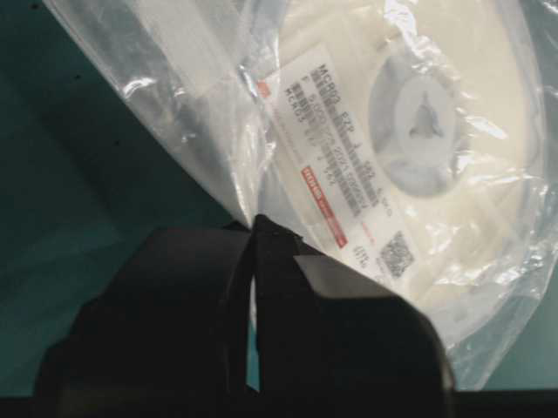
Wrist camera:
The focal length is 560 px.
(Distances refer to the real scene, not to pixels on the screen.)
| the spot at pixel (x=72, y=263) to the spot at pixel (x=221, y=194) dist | 1.9 inches |
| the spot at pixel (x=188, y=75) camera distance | 6.5 inches |
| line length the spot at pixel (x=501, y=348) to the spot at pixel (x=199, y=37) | 7.5 inches |
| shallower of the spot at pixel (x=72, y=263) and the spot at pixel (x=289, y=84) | the spot at pixel (x=72, y=263) |
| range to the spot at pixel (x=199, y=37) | 6.5 inches |
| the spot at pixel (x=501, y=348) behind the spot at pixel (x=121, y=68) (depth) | 3.5 inches |
